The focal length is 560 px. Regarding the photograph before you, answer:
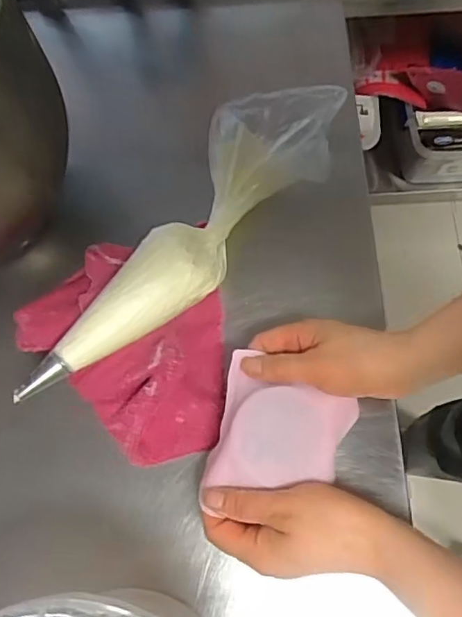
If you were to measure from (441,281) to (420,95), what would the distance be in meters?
0.539

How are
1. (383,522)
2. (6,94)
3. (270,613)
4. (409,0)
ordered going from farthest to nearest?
(409,0), (270,613), (6,94), (383,522)

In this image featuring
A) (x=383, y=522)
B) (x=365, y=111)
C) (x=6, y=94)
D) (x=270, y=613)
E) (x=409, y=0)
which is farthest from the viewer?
(x=365, y=111)

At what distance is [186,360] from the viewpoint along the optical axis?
0.425 metres

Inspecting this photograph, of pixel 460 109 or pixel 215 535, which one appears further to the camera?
pixel 460 109

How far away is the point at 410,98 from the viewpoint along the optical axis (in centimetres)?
104.9

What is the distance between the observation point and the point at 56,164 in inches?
15.92

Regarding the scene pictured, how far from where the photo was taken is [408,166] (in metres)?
1.157

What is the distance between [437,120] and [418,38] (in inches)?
6.39

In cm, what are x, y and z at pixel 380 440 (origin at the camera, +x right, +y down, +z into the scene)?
(11.1, 9.8, 41.5)

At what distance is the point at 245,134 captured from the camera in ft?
1.506

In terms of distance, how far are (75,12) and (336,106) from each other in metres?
0.317

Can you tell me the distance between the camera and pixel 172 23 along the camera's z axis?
58.4 cm

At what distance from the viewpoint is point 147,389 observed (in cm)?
41.2

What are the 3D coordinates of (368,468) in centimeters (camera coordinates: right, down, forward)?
(10.2, 11.8, 41.2)

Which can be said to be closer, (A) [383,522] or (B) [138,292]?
(A) [383,522]

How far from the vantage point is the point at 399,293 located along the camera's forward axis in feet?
4.734

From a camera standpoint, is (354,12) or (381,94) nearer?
(354,12)

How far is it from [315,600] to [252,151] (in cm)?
34.8

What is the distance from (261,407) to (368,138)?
80.7cm

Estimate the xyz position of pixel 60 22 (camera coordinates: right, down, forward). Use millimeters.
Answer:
(-185, -309, 600)

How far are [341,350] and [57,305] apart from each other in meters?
0.216

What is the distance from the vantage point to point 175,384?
0.423 metres
